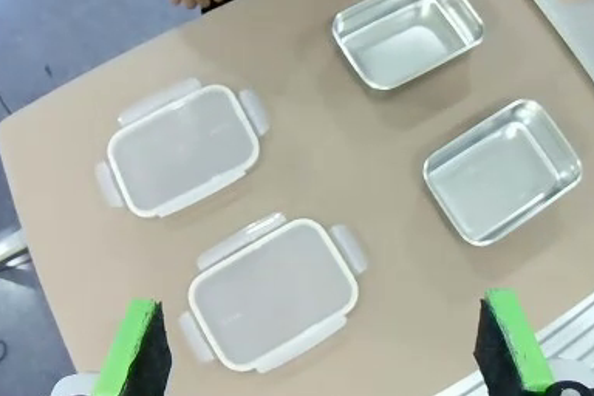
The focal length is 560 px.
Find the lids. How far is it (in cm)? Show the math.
Pixel: (273, 293)
Edges: (187, 338), (356, 244)
Apparent span = √((356 - 187)² + (338 - 244)²) = 193 px
Real span ≈ 23.8 cm
Depth = focal length · real span / apparent span = 560 · 23.8 / 193 = 69.1 cm
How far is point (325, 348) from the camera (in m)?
0.642
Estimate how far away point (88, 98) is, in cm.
74.3
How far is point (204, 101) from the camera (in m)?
0.731
